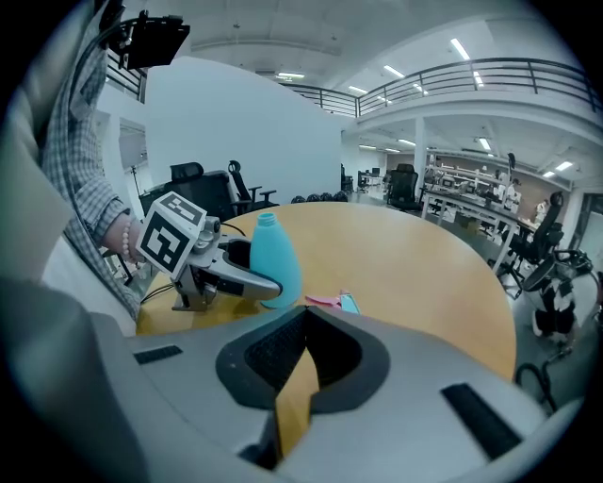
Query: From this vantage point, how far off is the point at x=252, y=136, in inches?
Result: 80.8
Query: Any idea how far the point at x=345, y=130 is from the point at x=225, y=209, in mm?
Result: 4623
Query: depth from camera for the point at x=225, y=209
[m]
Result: 1.727
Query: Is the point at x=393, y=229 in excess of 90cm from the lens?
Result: No.
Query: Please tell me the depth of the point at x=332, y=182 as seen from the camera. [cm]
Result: 307.9
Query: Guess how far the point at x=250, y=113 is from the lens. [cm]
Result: 189.3
